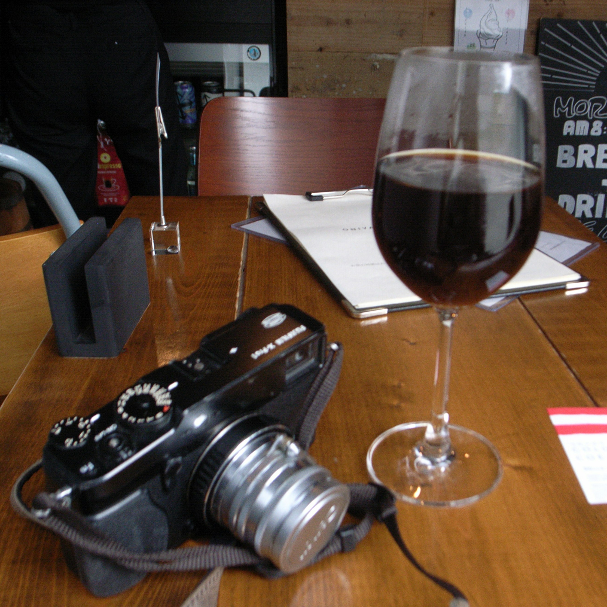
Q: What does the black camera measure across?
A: Approximately 13.3 cm.
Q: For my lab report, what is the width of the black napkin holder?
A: Approximately 6.4 cm.
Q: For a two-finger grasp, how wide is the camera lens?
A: Approximately 4.6 cm.
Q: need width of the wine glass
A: Approximately 7.0 cm.
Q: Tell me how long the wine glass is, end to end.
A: Approximately 19.5 cm.
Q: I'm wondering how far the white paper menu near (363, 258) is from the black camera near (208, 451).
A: Approximately 28.3 cm.
